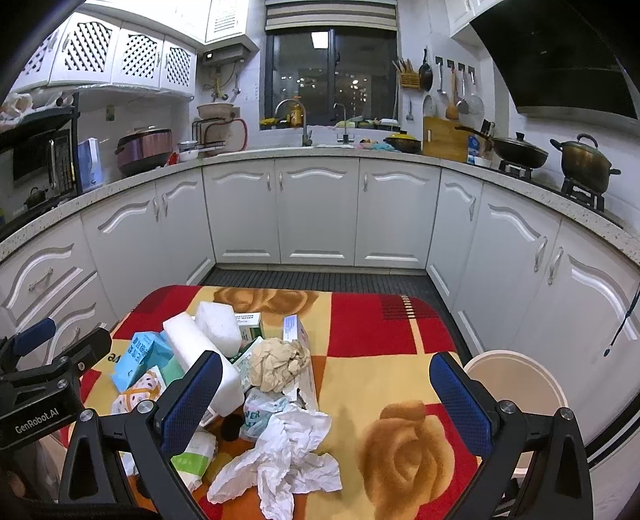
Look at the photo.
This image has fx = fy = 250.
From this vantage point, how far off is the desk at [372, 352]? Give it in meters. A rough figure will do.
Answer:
0.32 m from the camera.
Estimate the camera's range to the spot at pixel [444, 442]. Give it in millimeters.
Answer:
Its depth is about 200 mm.
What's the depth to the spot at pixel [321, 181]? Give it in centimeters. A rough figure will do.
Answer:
The camera is 126 cm from the spot at pixel [321, 181].
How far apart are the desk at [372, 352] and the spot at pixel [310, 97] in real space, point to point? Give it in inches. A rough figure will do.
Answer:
Just about 78 in.
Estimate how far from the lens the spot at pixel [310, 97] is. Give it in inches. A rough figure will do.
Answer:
The camera is 60 in from the spot at pixel [310, 97].
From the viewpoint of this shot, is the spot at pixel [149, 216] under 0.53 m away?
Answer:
Nope
